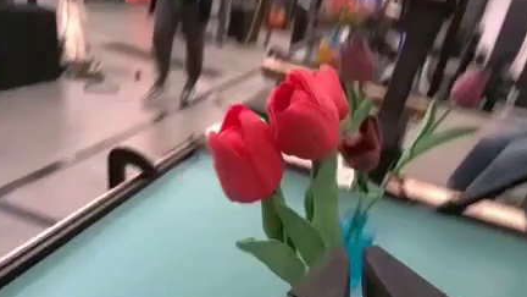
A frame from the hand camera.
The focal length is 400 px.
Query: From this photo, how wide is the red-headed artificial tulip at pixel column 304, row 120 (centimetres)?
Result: 3.5
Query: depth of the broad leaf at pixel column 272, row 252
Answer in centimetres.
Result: 22.9
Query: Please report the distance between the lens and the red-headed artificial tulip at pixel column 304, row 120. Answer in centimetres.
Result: 18.8
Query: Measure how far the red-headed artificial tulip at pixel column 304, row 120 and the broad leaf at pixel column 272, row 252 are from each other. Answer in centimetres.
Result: 8.2
